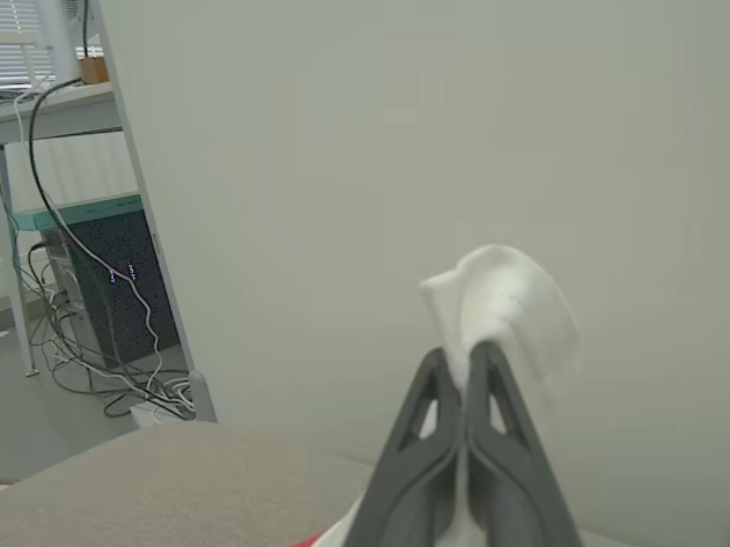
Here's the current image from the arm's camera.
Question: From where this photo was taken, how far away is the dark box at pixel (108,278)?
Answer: ~180.6 centimeters

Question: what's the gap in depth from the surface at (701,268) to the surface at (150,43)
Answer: ~44.8 centimeters

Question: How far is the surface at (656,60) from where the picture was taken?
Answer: ~49.4 centimeters

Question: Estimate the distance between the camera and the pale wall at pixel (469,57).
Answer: ~61.8 centimeters

